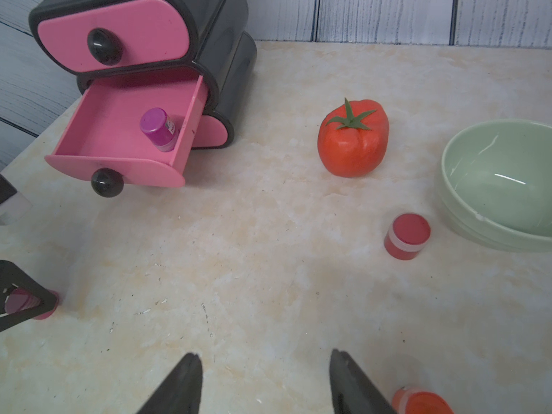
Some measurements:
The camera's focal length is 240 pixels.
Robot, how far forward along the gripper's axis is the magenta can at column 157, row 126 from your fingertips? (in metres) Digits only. 0.205
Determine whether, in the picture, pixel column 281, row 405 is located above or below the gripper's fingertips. Below.
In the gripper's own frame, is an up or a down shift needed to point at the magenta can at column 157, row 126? up
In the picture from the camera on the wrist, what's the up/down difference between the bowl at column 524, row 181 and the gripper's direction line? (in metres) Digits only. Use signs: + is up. 0.018
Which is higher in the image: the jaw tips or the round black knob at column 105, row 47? The round black knob at column 105, row 47.
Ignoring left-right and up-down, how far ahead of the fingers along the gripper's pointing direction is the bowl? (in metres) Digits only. 0.154
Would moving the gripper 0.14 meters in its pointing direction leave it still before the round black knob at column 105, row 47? Yes.
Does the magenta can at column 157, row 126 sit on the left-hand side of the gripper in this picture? Yes.
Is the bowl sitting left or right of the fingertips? right
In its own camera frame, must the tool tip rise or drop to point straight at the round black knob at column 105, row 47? up
